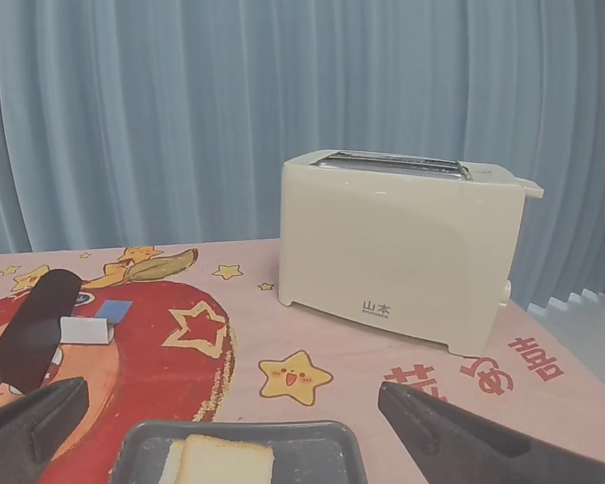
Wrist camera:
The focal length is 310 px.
Need the closer of pixel column 280, row 422 and pixel column 367, row 378 to the camera.
From the camera's viewpoint, the closer of pixel column 280, row 422 and pixel column 367, row 378 is pixel column 280, row 422.
How far off is pixel column 97, row 310 from whoever took this picture?
The camera sees pixel column 97, row 310 at a depth of 12.2in.
What's the camera depth reading for pixel column 11, row 300?
Seen from the camera, pixel column 11, row 300 lies at a depth of 11.8in.
What depth does the camera see pixel column 33, row 14 at?
Seen from the camera, pixel column 33, row 14 lies at a depth of 23.2in.
Any idea how far pixel column 11, row 300 is from pixel column 166, row 72?
As the crow flies, pixel column 11, row 300 to pixel column 166, row 72 is 29.6in.
Depth reading at pixel column 166, row 72?
The estimated depth of pixel column 166, row 72 from the camera is 30.2in.
